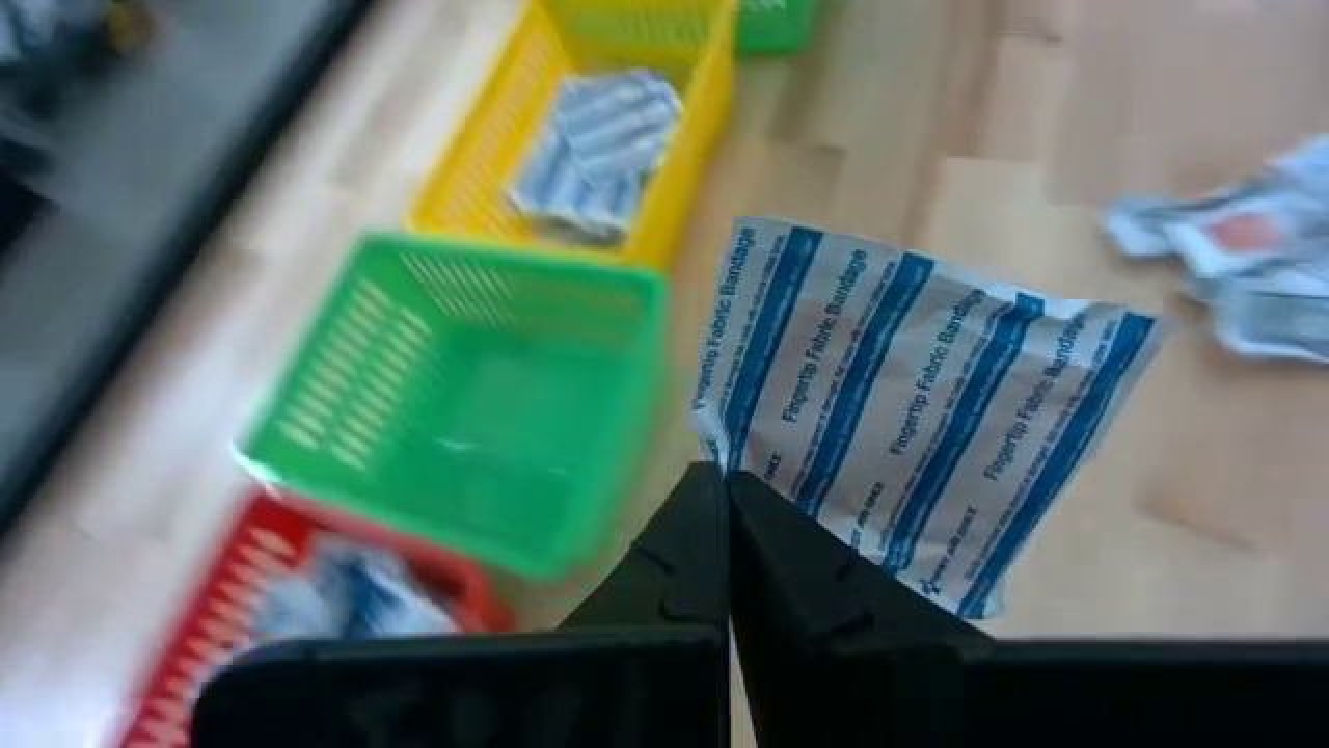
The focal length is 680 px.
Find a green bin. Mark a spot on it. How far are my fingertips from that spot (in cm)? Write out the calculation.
Where the fingertips would meet: pixel (733, 498), depth ~ 11.0 cm
Green bin: pixel (468, 399), depth ~ 31.1 cm
Ahead = object depth - fingertip depth = 31.1 - 11.0 = 20.1 cm
Right of the fingertips ~ -10.4 cm
Down from the fingertips ~ -1.0 cm
Straight-line distance = sqrt(ahead**2 + right**2 + down**2) = sqrt(20.1**2 + (-10.4)**2 + (-1.0)**2) = 22.7 cm
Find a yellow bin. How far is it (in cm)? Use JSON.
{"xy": [603, 125], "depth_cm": 33.1}
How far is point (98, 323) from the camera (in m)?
0.384
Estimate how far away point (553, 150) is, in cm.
33.4
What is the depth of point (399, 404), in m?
0.316
